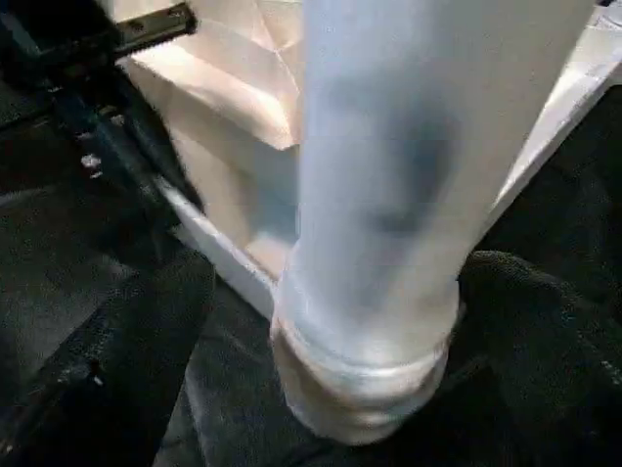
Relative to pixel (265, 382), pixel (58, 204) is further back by 7.3 cm.
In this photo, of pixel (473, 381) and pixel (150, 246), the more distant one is pixel (150, 246).
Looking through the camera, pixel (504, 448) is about 14.8 cm away.
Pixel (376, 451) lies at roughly 14.7 cm from the camera.
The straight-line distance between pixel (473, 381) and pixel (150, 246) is 17.7 cm.
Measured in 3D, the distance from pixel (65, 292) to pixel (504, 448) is 21.2 cm.
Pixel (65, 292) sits 19.4 cm from the camera.
